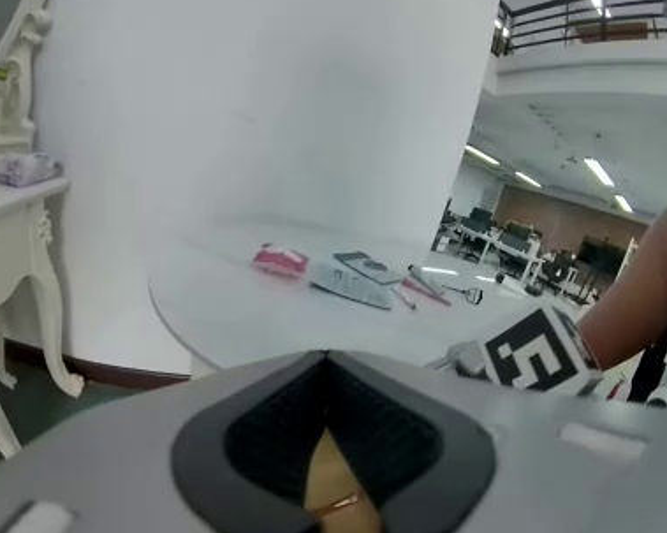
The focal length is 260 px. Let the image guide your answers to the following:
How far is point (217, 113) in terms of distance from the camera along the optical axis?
1.920 ft

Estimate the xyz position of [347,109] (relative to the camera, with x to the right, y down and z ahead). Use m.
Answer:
(0.044, -0.460, 0.699)

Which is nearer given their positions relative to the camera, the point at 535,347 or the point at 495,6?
the point at 535,347

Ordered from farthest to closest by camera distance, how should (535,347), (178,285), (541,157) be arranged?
1. (541,157)
2. (178,285)
3. (535,347)

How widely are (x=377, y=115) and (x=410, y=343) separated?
2.241 ft

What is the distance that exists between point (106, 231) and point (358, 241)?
29.20 inches

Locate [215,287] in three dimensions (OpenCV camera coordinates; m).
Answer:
(-0.166, 0.033, 0.359)

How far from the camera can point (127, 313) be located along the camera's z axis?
2.396 feet

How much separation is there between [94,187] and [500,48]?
4.16 m

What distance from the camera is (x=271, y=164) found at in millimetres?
698

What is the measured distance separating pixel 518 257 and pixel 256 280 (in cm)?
663.8

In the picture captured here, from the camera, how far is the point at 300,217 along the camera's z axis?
0.80 metres

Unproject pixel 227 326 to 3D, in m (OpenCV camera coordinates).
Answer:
(-0.122, 0.072, 0.298)

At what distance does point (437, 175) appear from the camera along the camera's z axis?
2.998ft

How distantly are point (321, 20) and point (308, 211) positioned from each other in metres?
0.57

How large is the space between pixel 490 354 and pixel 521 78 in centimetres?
346.8

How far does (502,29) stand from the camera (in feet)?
7.48

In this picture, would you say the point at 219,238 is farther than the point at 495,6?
No

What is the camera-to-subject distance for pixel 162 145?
571 mm

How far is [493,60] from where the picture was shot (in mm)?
2272

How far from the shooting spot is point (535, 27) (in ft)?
7.00

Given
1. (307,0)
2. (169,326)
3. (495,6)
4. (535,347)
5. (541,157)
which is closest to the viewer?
(535,347)

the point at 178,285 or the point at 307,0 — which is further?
the point at 307,0
